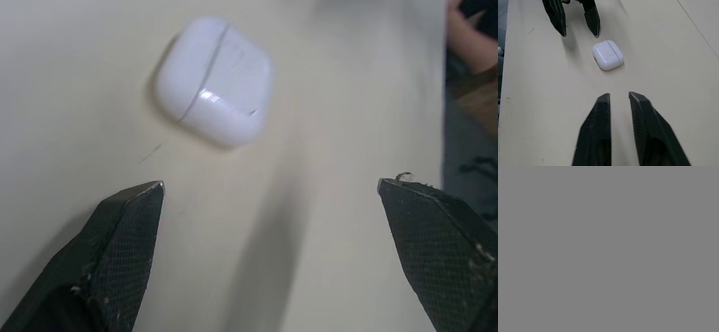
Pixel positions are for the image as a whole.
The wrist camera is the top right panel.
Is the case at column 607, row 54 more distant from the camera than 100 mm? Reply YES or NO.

YES

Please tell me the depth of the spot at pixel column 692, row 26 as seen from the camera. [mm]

300 mm

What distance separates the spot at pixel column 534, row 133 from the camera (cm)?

17.5 cm

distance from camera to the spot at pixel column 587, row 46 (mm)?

241 mm

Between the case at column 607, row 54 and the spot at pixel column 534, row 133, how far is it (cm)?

15.3 cm

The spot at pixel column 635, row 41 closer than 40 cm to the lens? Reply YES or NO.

YES

